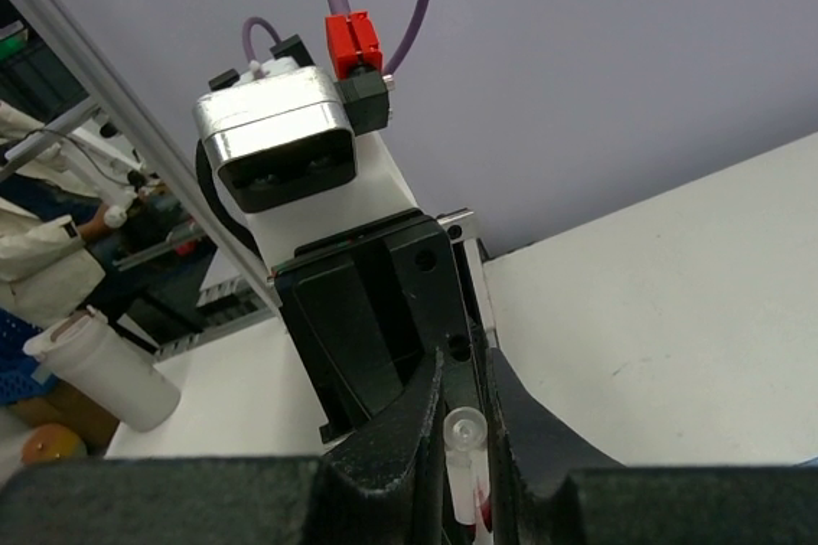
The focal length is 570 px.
Input: Give me the longest visible dimension of the white plastic bottle @ (x=101, y=359). A rough figure will do. Reply in plain English.
Output: 19 centimetres or so.
Input: The white plastic bottle @ (x=101, y=359) — depth? A rough figure will do. Reply in plain English.
Output: That's 74 centimetres.
